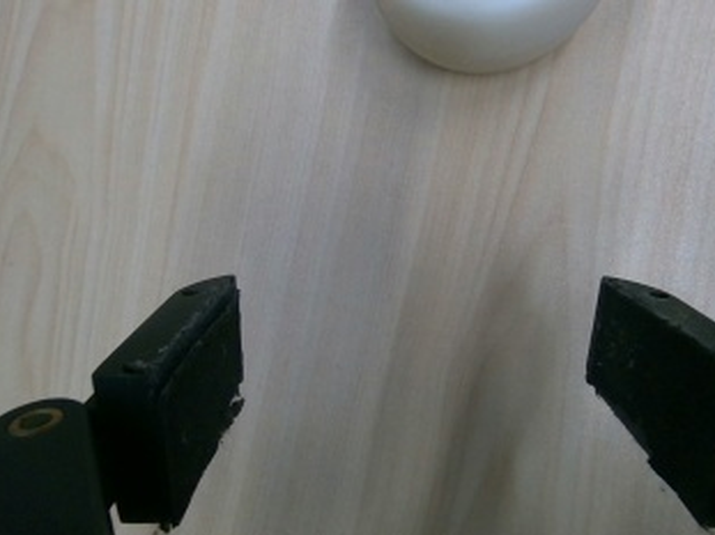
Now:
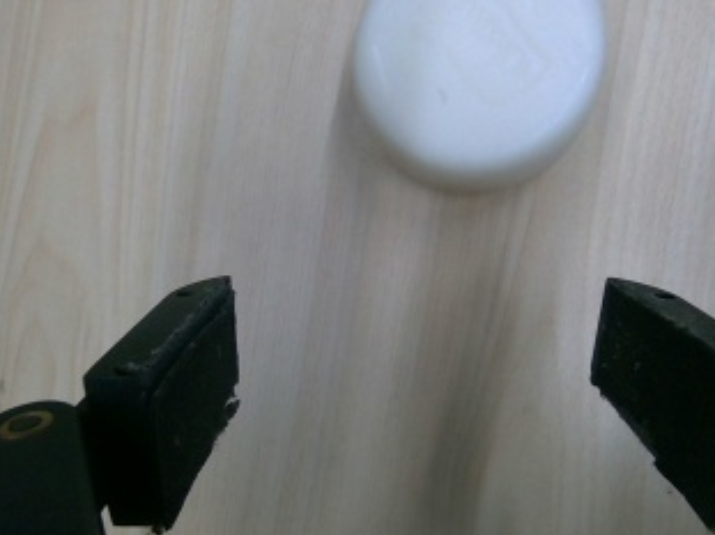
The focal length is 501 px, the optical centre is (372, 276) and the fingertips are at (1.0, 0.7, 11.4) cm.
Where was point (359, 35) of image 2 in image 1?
out of view
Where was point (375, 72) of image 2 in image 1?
out of view
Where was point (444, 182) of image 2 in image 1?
[454, 56]
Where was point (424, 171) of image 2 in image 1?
[433, 37]
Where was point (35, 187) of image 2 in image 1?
[31, 74]
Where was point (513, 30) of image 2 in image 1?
out of view
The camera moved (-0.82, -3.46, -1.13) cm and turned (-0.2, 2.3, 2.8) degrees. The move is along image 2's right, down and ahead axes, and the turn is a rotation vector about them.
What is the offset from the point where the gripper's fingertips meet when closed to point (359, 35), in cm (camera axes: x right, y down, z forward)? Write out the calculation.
In image 1: out of view, so can't triangulate
Depth by eye ≈ 13.1 cm
Right of the camera = (x - centre x) * depth / focal length = (359 - 372) * 13.1 / 501 = -0.3 cm
Down from the camera = (y - centre y) * depth / focal length = (35 - 276) * 13.1 / 501 = -6.3 cm
From the fingertips = (right, down, depth) - fingertips = (-0.3, -6.3, 13.1) - (1.0, 0.7, 11.4) = (-1.3, -7.0, 1.7) cm
Would the fingertips close on that exact spot? no
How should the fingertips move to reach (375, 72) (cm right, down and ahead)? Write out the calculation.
In image 1: out of view, so can't triangulate
Depth by eye ≈ 12.8 cm
Right of the camera = (x - centre x) * depth / focal length = (375 - 372) * 12.8 / 501 = 0.1 cm
Down from the camera = (y - centre y) * depth / focal length = (72 - 276) * 12.8 / 501 = -5.2 cm
From the fingertips = (right, down, depth) - fingertips = (0.1, -5.2, 12.8) - (1.0, 0.7, 11.4) = (-0.9, -5.9, 1.4) cm
Would the fingertips close on that exact spot? no
